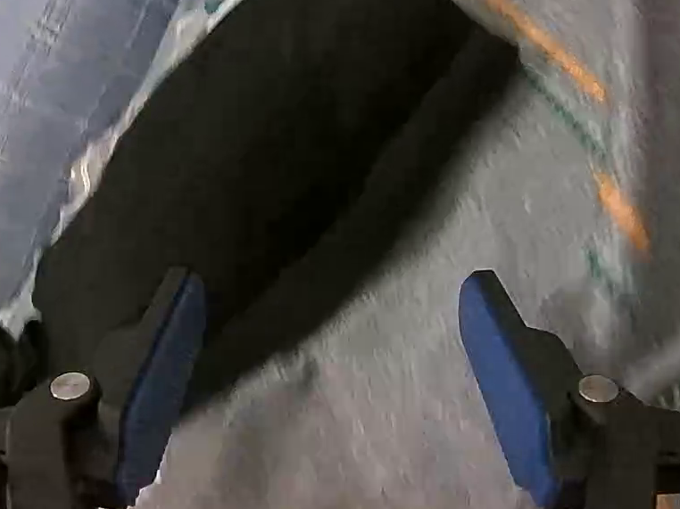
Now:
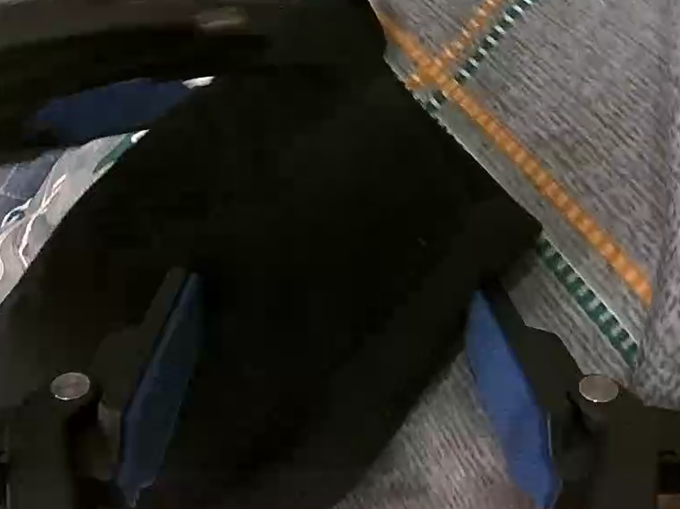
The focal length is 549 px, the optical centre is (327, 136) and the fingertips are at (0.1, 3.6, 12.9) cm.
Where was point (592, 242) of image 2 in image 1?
[555, 58]
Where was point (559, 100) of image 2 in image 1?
out of view
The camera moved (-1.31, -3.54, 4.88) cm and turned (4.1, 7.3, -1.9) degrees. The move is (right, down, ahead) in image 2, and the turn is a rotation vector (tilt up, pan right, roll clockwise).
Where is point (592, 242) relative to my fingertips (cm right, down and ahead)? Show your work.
Match in image 1: (555, 58)
Lens distortion: too large to triangulate
Depth by eye ≈ 11.4 cm
Right of the camera ≈ 6.1 cm
Down from the camera ≈ 2.4 cm
Offset = (right, down, depth) − fingertips = (6.1, 2.4, 11.4) − (0.1, 3.6, 12.9) = (6.0, -1.2, -1.5) cm
Would closing now pinch that exact spot? no
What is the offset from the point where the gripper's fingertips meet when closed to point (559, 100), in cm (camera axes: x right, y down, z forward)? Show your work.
Match in image 1: out of view, so can't triangulate
Depth by eye ≈ 13.5 cm
Right of the camera ≈ 6.1 cm
Down from the camera ≈ -1.0 cm
Offset = (right, down, depth) − fingertips = (6.1, -1.0, 13.5) − (0.1, 3.6, 12.9) = (6.0, -4.6, 0.6) cm
Would closing now pinch that exact spot? no
